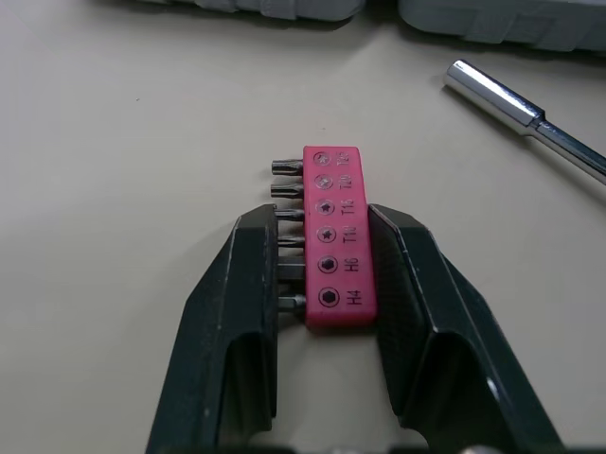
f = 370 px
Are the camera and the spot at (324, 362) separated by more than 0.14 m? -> no
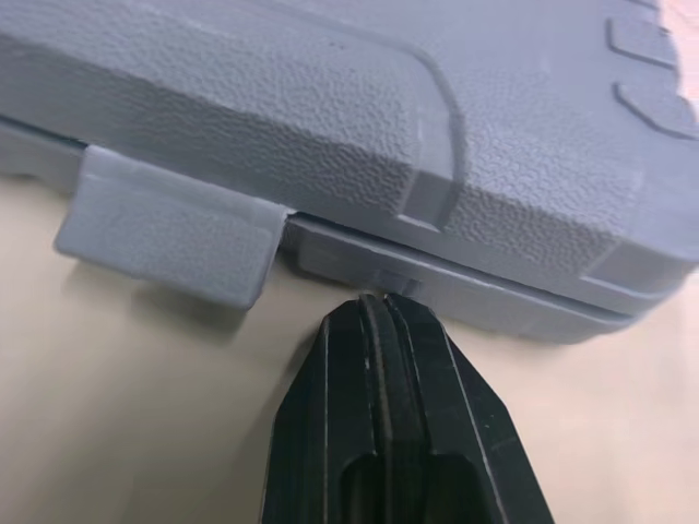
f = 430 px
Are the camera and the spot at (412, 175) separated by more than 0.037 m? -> yes
